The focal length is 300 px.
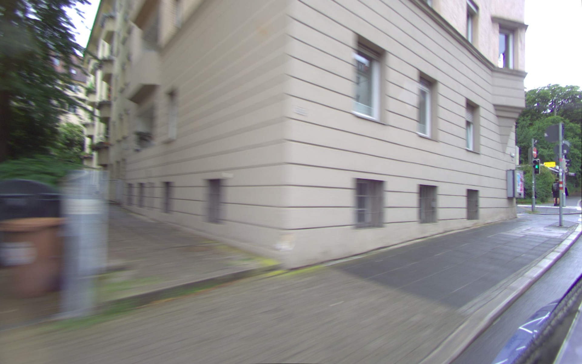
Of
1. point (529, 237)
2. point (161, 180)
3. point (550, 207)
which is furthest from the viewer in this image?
point (550, 207)

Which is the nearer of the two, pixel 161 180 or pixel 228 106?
pixel 228 106

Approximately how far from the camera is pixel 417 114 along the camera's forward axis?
28.5 feet

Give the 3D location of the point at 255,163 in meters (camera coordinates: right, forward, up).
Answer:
(-0.56, 5.34, 0.25)

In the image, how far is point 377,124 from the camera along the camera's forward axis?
20.3 feet

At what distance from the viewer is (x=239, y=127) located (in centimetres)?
584

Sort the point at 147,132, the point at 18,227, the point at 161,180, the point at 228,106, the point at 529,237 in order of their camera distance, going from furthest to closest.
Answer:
the point at 147,132
the point at 161,180
the point at 529,237
the point at 228,106
the point at 18,227

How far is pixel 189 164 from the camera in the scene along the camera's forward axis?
25.4 ft

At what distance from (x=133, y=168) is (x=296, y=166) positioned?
1016 centimetres

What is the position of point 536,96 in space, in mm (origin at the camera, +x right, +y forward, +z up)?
(34559, 41790, 10974)

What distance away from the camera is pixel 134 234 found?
7.30 meters

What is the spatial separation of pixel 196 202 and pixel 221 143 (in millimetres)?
1722

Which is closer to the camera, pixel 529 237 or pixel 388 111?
pixel 388 111

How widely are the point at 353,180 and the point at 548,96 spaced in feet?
166

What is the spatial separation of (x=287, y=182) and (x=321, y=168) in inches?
30.9

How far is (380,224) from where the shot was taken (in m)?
6.41

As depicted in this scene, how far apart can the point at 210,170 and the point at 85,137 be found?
115ft

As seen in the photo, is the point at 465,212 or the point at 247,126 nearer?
the point at 247,126

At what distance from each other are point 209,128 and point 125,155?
29.4 ft

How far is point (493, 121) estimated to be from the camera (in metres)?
10.7

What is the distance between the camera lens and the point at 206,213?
700 cm

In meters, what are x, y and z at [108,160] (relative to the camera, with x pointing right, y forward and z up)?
(-12.72, 21.40, 1.26)

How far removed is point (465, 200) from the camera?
8928mm
